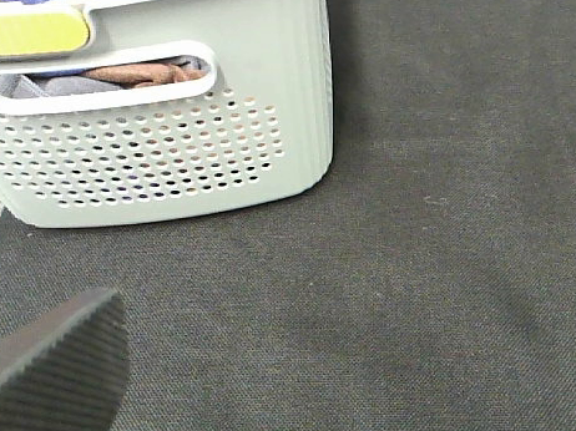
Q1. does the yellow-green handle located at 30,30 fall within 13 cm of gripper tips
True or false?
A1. False

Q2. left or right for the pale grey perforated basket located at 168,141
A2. left

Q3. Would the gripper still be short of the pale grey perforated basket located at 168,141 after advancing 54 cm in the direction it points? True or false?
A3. False

